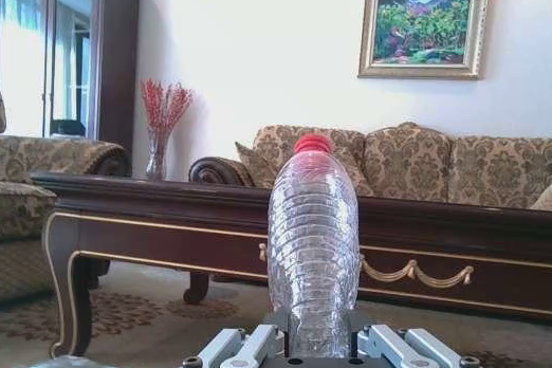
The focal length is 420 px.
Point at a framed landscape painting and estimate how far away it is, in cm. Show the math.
Pixel: (424, 29)
Opposite edges: (363, 25), (485, 28)
Size in the image = sqrt((485 - 363)^2 + (28 - 25)^2) = 122 px
Actual size ≈ 80.1 cm
Distance = focal length * actual size / size in the image = 420 * 80.1 / 122 = 275.8 cm
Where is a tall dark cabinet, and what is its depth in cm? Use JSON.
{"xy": [62, 56], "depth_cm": 311.6}
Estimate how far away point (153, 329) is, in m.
1.44
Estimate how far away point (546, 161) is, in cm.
234.8
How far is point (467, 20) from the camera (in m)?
2.71
